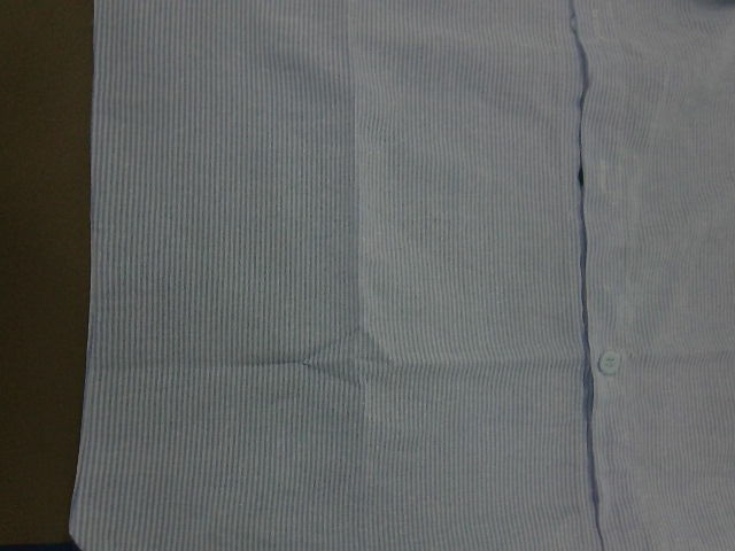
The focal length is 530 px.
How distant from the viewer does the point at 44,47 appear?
26.2cm

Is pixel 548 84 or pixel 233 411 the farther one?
pixel 548 84

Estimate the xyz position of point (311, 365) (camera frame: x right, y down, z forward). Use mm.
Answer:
(-29, 45, 274)

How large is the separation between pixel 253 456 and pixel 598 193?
0.777ft

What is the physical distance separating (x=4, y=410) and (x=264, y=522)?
0.440 ft

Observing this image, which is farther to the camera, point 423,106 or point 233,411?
point 423,106

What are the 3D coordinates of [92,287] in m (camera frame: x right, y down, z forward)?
(-0.134, 0.004, 0.259)

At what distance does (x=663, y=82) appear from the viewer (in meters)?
0.313

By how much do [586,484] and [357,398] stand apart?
0.140m

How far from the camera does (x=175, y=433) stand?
26.2 centimetres

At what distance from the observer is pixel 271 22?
0.281 meters

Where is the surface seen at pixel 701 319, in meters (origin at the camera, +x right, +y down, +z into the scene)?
(0.196, 0.024, 0.314)

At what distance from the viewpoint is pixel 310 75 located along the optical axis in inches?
11.11

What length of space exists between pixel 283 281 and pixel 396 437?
0.330 feet

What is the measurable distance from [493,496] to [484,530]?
18 millimetres

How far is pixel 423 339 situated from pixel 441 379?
24mm

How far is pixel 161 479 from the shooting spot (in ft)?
0.849

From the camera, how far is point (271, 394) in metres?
0.270

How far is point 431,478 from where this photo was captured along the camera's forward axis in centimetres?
28.3

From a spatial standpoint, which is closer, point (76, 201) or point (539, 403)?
point (76, 201)

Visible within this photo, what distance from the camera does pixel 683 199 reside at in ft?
1.018
